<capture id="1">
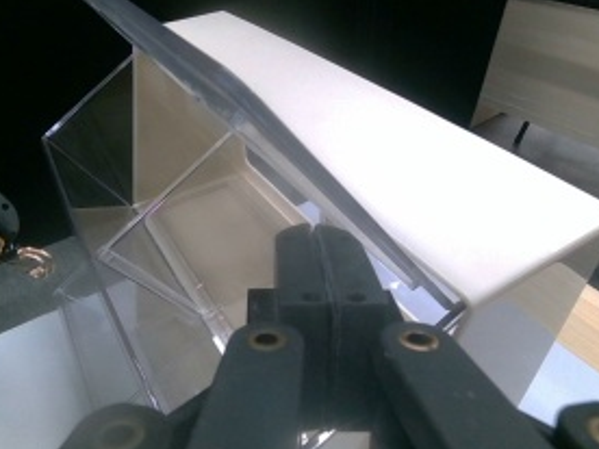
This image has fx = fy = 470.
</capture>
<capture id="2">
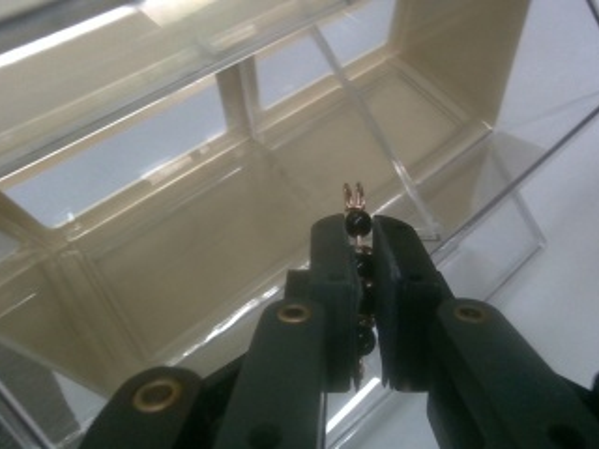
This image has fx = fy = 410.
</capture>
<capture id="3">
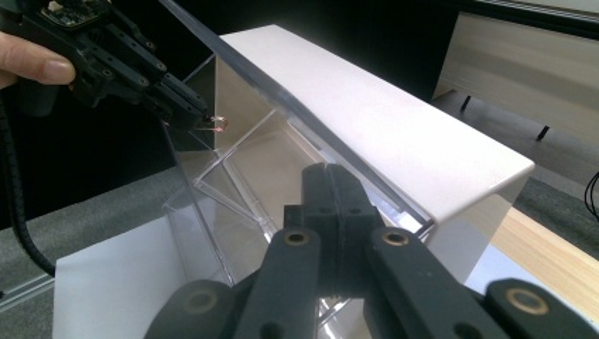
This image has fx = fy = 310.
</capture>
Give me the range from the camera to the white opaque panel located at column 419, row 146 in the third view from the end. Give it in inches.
6.9 inches
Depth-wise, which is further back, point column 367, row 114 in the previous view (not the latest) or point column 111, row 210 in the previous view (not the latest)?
Point column 367, row 114 in the previous view (not the latest)
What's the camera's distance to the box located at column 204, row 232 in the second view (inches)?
8.6 inches
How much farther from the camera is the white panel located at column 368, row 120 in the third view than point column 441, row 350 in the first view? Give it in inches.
4.1 inches
